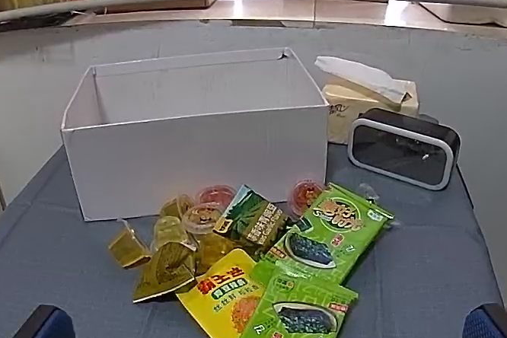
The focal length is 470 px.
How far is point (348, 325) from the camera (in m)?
0.392
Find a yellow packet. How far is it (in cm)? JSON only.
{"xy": [224, 295], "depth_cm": 39.8}
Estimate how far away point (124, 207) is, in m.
0.514
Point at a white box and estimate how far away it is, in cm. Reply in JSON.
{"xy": [152, 131], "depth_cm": 47.0}
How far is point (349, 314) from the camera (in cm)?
40.4
